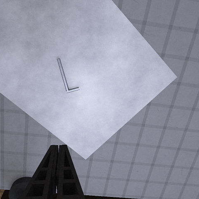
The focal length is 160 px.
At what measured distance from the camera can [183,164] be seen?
18.85 inches

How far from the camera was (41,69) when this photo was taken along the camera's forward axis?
0.34 meters

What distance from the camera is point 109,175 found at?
0.45m

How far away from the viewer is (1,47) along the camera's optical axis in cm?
31.0

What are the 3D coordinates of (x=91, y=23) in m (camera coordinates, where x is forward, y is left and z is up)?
(0.327, 0.019, 0.151)

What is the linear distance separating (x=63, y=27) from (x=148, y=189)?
1.578 ft

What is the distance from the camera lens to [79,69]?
0.35 metres

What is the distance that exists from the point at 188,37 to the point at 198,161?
328 mm

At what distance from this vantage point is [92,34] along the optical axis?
1.095 feet

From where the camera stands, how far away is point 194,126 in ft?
1.46

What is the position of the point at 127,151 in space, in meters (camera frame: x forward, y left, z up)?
(0.438, -0.068, -0.135)

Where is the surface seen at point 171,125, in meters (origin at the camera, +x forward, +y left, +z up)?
(0.433, -0.174, -0.064)

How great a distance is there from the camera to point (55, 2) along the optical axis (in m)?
0.30

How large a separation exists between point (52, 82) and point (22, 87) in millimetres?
66

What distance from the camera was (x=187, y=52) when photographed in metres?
0.38
